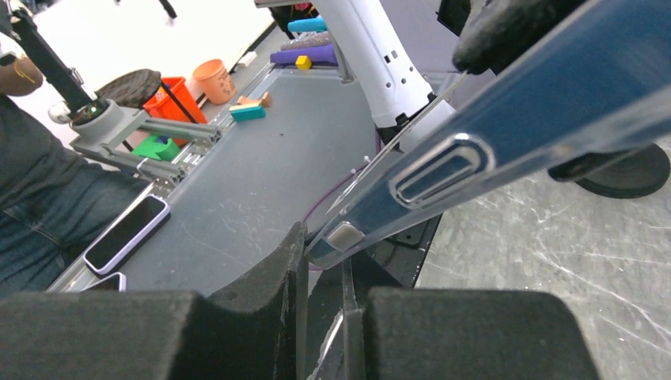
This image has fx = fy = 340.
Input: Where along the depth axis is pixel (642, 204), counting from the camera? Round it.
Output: Approximately 41 centimetres.
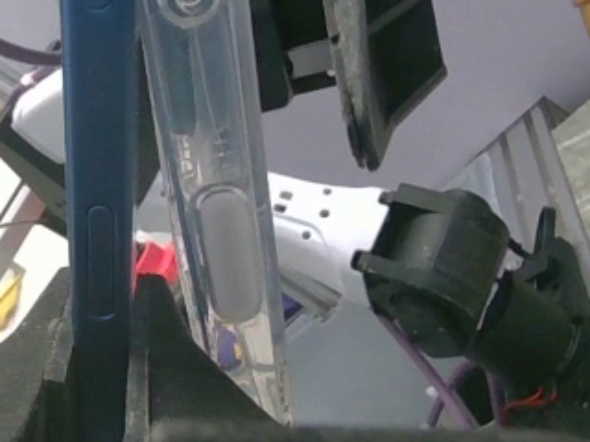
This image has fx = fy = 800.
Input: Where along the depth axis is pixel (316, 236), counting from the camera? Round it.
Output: Approximately 52 centimetres.
